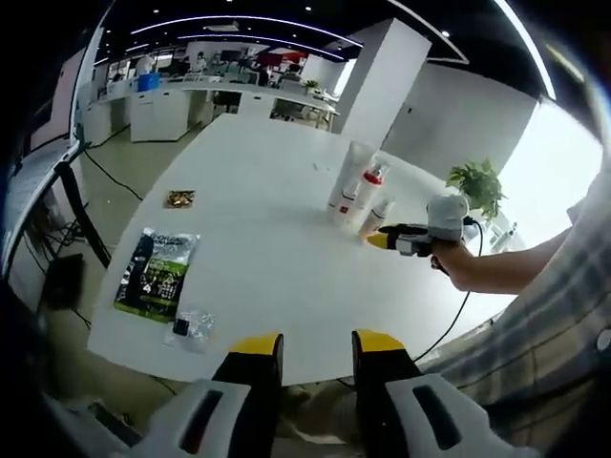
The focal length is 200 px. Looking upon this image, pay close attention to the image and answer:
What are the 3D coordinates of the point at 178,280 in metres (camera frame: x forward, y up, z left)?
(0.240, -0.057, 0.197)

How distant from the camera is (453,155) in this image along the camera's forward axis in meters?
2.073

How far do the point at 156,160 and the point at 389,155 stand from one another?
7.166 ft

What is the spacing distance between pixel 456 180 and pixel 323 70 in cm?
511.2

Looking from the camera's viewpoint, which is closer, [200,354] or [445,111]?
[200,354]

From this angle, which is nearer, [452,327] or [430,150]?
[452,327]

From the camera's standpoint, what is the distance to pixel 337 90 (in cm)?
416.0

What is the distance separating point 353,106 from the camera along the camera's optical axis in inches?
87.47

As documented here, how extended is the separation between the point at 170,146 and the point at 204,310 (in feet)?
8.105

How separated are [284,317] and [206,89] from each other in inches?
99.12

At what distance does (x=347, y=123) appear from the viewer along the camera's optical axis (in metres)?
2.406

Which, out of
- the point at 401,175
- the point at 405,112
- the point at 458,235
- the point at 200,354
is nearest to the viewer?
the point at 200,354

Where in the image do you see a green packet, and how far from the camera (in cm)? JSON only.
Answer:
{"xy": [158, 272], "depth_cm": 23.1}

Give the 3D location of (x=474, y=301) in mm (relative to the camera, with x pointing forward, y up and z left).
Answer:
(440, -180, -480)

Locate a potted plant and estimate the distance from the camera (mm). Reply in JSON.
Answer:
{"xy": [477, 181], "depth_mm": 768}

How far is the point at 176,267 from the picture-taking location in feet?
0.823

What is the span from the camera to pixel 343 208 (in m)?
0.409

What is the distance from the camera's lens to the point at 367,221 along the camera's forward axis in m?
0.413

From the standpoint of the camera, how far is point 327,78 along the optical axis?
4.023 m

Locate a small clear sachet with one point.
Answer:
(191, 327)
